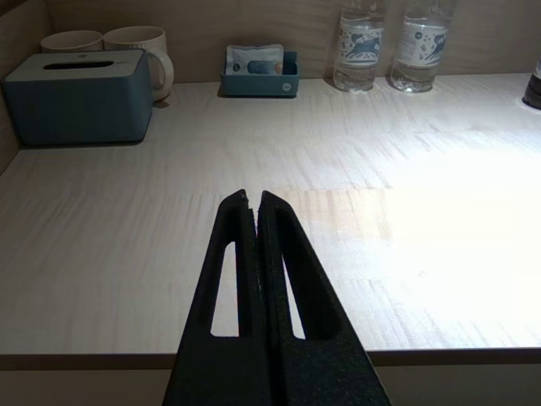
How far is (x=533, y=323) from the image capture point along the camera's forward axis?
34.6 cm

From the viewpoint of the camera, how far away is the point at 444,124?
62.0 cm

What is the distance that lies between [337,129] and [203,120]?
0.182 m

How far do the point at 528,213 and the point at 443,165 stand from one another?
105 mm

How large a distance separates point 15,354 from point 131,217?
0.567 feet

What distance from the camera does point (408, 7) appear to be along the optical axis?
658 millimetres

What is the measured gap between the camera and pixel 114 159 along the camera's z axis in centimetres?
52.0

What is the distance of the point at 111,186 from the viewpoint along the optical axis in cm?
47.4

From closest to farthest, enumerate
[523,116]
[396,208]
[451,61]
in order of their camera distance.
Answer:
[396,208], [523,116], [451,61]

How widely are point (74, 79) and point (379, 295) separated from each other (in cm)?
40.7

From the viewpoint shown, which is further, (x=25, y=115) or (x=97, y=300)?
(x=25, y=115)

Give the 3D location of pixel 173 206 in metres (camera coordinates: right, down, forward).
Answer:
(-0.101, 0.003, 0.446)

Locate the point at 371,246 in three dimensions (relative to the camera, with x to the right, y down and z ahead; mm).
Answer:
(90, 40, 407)

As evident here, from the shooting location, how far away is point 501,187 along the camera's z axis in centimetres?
49.7

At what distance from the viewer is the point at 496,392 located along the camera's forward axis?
1.174 feet

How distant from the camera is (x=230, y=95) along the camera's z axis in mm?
683

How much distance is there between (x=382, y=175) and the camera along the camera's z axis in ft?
1.661

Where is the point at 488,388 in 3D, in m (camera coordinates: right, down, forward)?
(0.167, 0.145, 0.353)

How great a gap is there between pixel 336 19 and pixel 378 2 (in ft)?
0.234

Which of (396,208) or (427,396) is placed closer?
(427,396)

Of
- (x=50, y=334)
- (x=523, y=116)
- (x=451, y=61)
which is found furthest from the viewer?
(x=451, y=61)

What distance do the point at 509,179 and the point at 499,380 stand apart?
244 mm
